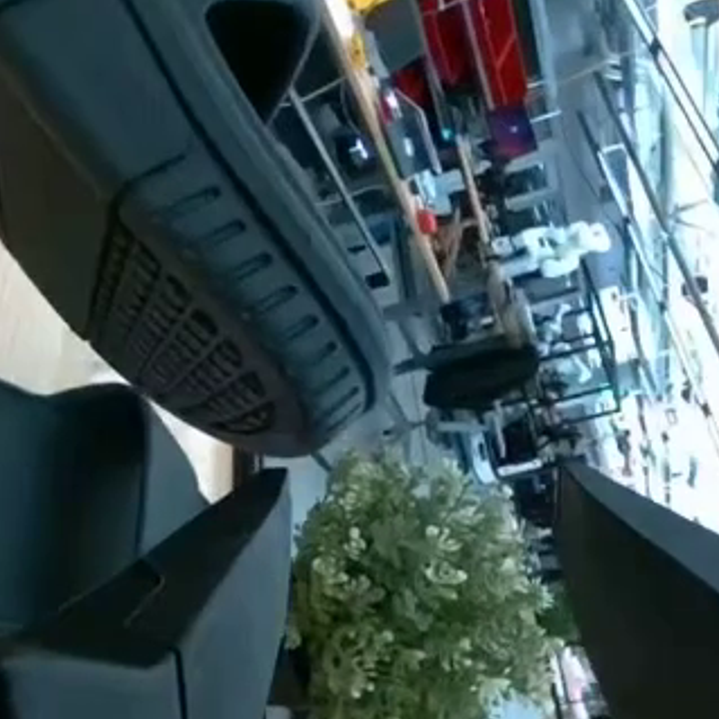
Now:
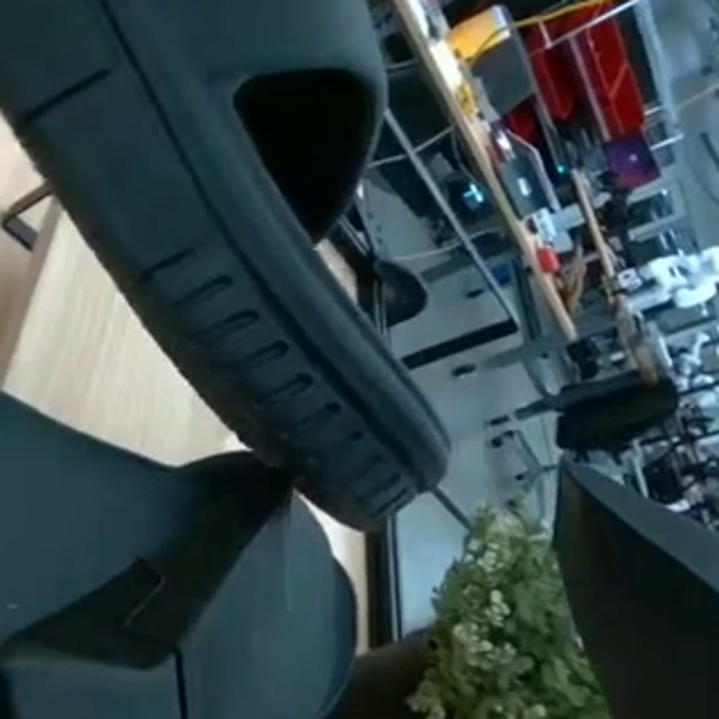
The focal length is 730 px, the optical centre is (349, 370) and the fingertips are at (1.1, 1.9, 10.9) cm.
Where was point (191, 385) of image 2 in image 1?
[77, 312]
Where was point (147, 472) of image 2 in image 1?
[14, 399]
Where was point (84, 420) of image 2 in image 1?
out of view
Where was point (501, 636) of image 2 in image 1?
[357, 569]
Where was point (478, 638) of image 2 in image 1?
[336, 571]
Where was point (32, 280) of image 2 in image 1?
out of view
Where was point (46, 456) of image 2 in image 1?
out of view
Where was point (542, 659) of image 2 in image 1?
[393, 590]
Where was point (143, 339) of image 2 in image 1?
[10, 269]
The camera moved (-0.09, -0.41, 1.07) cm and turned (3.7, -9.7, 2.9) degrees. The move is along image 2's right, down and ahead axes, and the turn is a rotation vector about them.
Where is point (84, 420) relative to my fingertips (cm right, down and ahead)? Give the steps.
In image 1: out of view, so can't triangulate
Depth ≈ 27.9 cm
Right of the camera = (x - centre x) · depth / focal length = (84 - 349) · 27.9 / 730 = -10.1 cm
Down from the camera = (y - centre y) · depth / focal length = (420 - 370) · 27.9 / 730 = 1.9 cm
Offset = (right, down, depth) - fingertips = (-10.1, 1.9, 27.9) - (1.1, 1.9, 10.9) = (-11.2, 0.0, 17.0) cm
Between the fingers? no
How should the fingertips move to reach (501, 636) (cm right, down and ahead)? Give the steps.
In image 1: (357, 569)
Lens distortion: small, but the parallax is too slight for a reliable depth
Depth ≈ 34.6 cm
Right of the camera = (x - centre x) · depth / focal length = (501 - 349) · 34.6 / 730 = 7.2 cm
Down from the camera = (y - centre y) · depth / focal length = (636 - 370) · 34.6 / 730 = 12.6 cm
Offset = (right, down, depth) - fingertips = (7.2, 12.6, 34.6) - (1.1, 1.9, 10.9) = (6.1, 10.7, 23.7) cm
Between the fingers? no
